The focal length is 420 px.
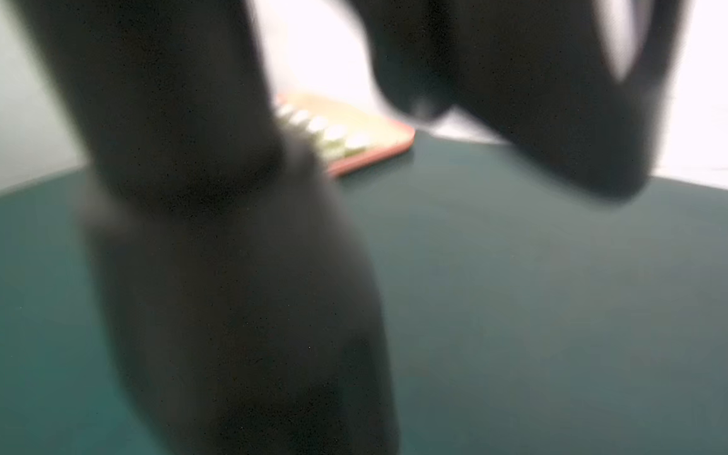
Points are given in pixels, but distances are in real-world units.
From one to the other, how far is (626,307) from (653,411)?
8.1cm

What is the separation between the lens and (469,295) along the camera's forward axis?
28.7 cm

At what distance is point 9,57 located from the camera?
20.66 inches

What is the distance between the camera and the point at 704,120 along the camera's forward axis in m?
0.386

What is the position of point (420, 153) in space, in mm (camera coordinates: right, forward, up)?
(71, 523, 81)

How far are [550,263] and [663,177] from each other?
0.704ft

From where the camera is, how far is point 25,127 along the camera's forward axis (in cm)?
54.3

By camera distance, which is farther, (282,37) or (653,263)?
(282,37)

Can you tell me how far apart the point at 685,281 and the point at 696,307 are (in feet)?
0.090

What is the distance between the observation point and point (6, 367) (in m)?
0.265

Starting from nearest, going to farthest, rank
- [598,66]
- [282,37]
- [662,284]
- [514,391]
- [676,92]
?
[598,66], [514,391], [662,284], [676,92], [282,37]

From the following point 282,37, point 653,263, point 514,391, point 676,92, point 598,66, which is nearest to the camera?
point 598,66

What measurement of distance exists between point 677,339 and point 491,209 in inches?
7.45

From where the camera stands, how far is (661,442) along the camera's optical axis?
181 millimetres

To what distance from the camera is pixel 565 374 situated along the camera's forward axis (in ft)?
0.724

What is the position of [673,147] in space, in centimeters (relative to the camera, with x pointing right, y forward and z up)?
(31.0, 40.9, 7.3)

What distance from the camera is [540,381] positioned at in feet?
0.718

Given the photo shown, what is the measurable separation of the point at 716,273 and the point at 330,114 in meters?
0.481

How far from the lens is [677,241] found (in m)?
0.323

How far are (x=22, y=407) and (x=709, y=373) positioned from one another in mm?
375

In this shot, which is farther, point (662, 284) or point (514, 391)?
point (662, 284)

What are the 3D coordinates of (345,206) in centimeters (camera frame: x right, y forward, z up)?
(-1.6, 41.8, 1.8)

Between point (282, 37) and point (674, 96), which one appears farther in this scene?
point (282, 37)
